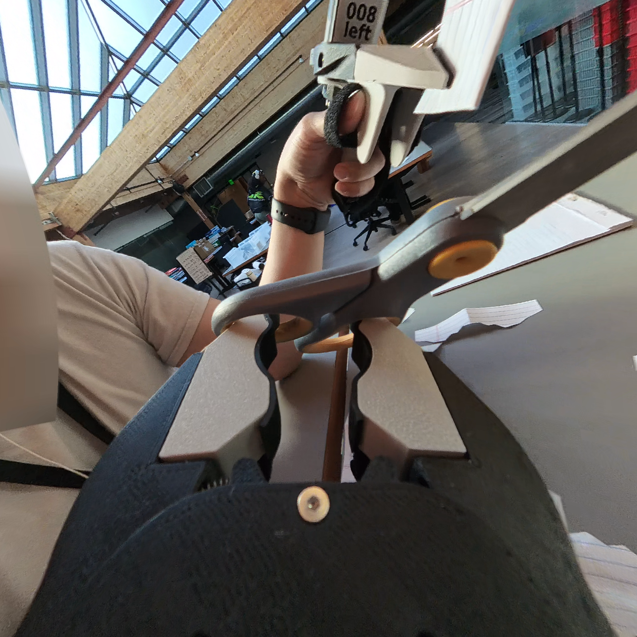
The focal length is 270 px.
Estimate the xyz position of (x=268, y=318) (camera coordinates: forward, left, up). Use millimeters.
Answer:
(113, 21, 0)

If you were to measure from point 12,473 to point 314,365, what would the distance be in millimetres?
317

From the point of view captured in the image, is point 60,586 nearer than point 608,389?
Yes

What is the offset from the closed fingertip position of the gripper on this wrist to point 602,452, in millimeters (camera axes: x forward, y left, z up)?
(10, -176, -95)

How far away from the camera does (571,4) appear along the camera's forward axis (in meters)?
2.356

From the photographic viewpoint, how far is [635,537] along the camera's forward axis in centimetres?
13.5

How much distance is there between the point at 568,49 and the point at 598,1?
937mm

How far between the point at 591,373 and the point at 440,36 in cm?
23.8

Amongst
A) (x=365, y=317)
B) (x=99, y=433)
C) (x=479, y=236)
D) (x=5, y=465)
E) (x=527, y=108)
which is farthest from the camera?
(x=527, y=108)

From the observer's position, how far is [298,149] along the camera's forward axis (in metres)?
0.234

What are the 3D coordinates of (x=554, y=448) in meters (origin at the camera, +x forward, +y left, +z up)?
(0.177, -0.156, -0.086)

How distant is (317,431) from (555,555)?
0.269 m

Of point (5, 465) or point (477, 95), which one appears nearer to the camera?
point (477, 95)

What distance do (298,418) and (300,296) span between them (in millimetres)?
270

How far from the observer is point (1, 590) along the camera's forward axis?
0.213m

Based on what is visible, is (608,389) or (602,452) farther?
(608,389)

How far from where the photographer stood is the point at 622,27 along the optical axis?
231.5 centimetres

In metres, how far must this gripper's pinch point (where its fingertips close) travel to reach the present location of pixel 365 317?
0.051

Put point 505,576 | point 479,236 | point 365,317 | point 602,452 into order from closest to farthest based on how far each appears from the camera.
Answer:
point 505,576
point 479,236
point 365,317
point 602,452

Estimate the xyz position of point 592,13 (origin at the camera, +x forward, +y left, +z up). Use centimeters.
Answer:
(246.4, -252.8, 281.0)

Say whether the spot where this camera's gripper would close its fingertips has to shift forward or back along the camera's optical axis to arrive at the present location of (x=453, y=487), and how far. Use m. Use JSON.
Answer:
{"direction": "back", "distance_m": 0.097}

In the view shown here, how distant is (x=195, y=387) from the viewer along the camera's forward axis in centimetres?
8.0

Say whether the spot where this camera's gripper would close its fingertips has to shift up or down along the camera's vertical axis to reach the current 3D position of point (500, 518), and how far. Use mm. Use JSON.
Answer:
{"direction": "down", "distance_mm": 52}

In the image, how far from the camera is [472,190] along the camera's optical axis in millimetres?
3068

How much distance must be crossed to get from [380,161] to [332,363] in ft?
0.813

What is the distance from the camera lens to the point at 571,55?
9.346ft

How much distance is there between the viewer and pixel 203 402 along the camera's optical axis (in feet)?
0.245
